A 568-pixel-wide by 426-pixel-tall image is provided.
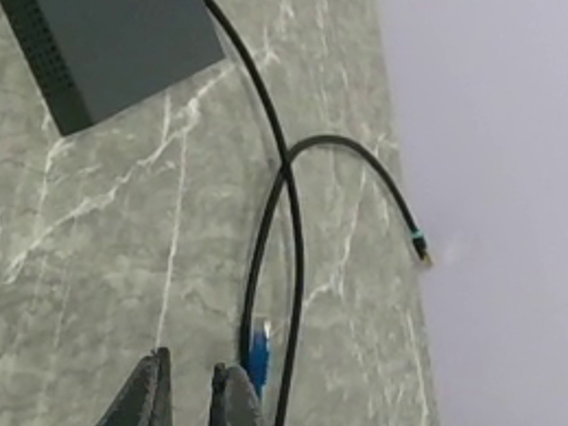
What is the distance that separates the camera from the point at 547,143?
85.7cm

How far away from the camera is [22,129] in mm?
435

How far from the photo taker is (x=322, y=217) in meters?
0.71

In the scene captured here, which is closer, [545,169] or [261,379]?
[261,379]

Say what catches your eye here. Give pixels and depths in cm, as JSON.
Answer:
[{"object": "smaller dark grey box", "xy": [112, 12], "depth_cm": 48.2}]

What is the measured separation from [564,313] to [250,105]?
382 mm

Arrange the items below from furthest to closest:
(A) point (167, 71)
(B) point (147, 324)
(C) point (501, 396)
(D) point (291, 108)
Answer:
1. (C) point (501, 396)
2. (D) point (291, 108)
3. (A) point (167, 71)
4. (B) point (147, 324)

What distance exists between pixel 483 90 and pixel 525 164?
0.09m

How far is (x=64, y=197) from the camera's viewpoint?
44.9cm

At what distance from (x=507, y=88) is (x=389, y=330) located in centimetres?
28.5

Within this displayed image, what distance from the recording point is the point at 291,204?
0.65 metres

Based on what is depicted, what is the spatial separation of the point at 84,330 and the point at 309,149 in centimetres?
32.8

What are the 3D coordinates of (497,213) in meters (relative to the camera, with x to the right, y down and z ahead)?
(0.212, 0.001, 0.870)

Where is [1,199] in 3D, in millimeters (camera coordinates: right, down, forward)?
(-138, -6, 410)

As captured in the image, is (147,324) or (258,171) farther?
(258,171)

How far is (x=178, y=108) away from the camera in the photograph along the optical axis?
56.3cm

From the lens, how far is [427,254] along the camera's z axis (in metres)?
0.89

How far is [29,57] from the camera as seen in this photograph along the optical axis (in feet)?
1.47
